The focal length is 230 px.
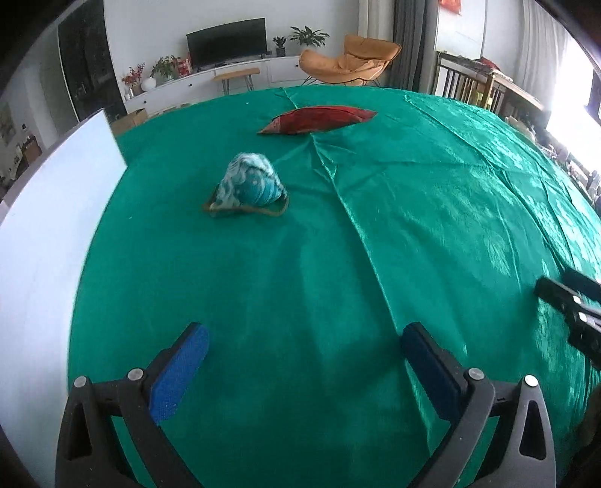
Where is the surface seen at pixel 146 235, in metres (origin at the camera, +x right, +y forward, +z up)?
(-0.132, 0.162, 0.018)

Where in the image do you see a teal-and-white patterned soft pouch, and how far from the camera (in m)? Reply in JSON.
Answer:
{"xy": [251, 185], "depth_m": 0.151}

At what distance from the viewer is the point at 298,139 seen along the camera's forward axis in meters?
0.231

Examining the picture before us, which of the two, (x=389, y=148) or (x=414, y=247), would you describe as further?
(x=389, y=148)

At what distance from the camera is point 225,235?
0.160 m

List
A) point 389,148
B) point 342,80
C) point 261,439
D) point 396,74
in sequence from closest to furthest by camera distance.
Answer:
point 261,439 < point 389,148 < point 342,80 < point 396,74

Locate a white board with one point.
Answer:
(45, 225)

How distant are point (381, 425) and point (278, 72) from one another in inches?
111.46

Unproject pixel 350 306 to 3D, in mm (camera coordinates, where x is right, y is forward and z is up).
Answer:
(26, 126, -27)

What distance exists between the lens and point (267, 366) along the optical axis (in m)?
0.110

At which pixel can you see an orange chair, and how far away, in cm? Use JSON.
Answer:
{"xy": [349, 64], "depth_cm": 140.9}

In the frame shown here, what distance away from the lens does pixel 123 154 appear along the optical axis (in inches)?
10.50

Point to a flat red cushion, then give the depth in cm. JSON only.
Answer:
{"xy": [319, 119], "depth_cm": 20.5}

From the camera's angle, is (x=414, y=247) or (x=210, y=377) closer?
(x=210, y=377)

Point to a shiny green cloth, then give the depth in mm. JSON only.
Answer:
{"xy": [376, 244], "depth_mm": 151}

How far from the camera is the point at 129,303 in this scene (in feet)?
0.412

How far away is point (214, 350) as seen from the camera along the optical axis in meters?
0.112

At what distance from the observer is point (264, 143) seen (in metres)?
0.227

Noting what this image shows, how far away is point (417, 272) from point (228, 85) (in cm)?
276.0

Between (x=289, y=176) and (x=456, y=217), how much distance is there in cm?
14.9

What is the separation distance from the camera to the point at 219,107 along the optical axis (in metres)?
0.328

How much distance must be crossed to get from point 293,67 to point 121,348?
282.8 cm
